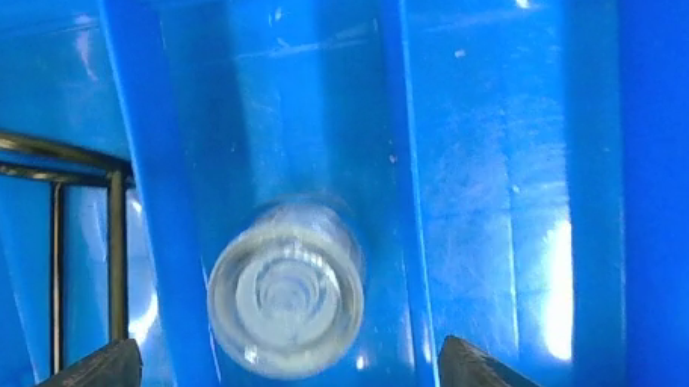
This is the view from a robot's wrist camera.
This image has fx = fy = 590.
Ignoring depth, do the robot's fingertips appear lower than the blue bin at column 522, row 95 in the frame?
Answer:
yes
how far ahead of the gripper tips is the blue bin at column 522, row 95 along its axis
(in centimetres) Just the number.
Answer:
10.4
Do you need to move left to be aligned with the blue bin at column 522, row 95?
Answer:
no
